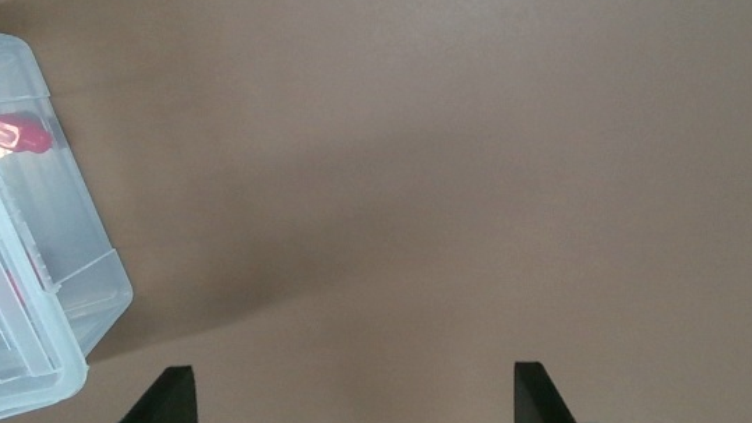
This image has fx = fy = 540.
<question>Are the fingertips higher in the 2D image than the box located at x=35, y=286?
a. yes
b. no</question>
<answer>b. no</answer>
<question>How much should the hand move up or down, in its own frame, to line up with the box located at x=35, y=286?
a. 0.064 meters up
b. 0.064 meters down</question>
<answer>b. 0.064 meters down</answer>
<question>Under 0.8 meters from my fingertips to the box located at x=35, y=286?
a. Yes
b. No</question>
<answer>a. Yes</answer>
